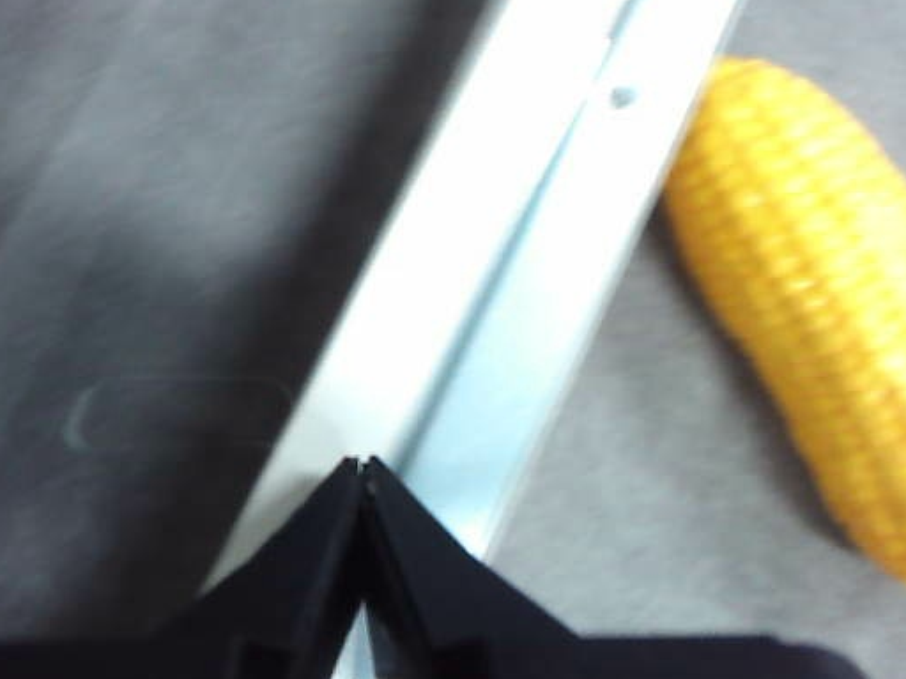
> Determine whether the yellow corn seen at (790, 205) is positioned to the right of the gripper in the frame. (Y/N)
Y
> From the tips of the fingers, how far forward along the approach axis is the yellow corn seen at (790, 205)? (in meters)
0.057 m
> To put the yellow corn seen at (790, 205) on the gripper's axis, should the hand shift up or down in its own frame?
up
